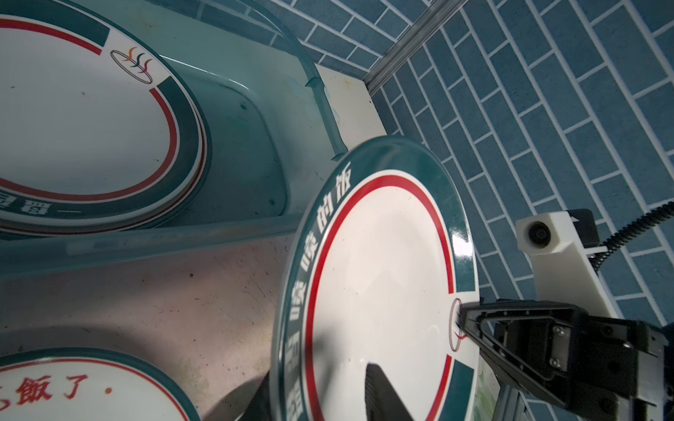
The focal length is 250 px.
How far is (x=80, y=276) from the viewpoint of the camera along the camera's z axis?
6.54 inches

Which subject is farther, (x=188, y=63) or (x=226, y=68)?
(x=226, y=68)

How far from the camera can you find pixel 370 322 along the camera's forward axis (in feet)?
0.42

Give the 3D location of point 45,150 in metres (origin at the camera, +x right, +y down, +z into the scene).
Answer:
(-0.208, -0.040, 0.171)

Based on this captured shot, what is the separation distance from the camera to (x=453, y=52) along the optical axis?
573 mm

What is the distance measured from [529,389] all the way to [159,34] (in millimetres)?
469

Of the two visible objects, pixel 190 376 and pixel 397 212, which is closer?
pixel 397 212

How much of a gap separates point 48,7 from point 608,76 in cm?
70.5

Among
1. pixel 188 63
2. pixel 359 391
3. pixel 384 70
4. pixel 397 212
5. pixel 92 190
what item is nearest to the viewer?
pixel 359 391

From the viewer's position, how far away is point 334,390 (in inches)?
4.12

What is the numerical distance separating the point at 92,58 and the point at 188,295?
0.21 metres

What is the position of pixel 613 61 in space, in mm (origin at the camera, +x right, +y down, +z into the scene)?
(434, -218, 436)

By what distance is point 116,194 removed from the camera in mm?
184

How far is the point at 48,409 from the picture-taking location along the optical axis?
0.429 ft

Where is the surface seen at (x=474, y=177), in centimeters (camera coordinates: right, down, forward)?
(30.3, -6.6, 57.8)

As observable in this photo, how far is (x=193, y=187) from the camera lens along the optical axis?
0.22 m

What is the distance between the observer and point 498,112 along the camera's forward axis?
537 millimetres

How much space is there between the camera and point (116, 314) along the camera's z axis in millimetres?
171

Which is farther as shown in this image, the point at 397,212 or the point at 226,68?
the point at 226,68

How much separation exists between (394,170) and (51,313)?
23.2 centimetres

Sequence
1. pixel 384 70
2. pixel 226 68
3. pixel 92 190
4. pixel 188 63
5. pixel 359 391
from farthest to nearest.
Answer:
1. pixel 384 70
2. pixel 226 68
3. pixel 188 63
4. pixel 92 190
5. pixel 359 391

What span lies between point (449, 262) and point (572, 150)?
1.503 ft

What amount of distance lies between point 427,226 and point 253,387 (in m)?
0.20
